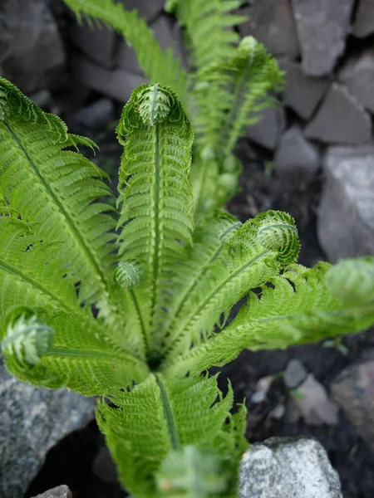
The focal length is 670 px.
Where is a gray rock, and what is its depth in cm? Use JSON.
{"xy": [287, 471], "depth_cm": 69.1}
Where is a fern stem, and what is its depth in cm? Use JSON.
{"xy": [157, 225], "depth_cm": 73.7}
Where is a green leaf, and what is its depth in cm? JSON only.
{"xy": [155, 194], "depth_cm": 71.1}
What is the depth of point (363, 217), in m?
1.018
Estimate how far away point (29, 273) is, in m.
0.694
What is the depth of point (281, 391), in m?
0.962
